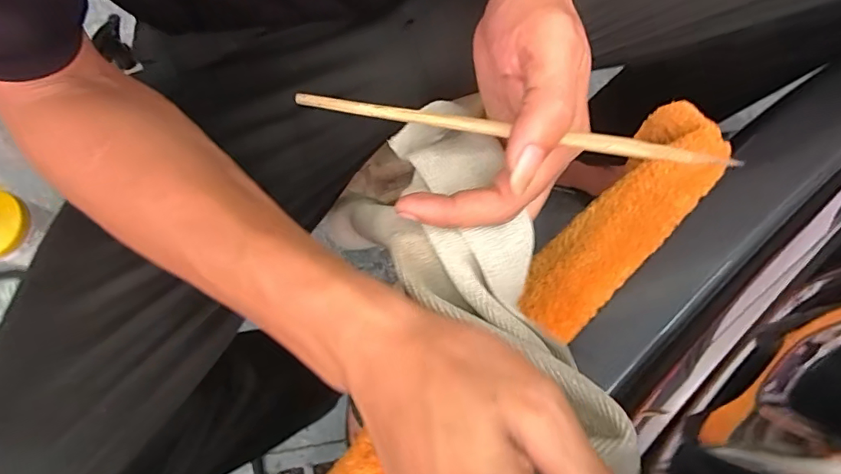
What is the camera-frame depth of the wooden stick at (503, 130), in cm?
26.9
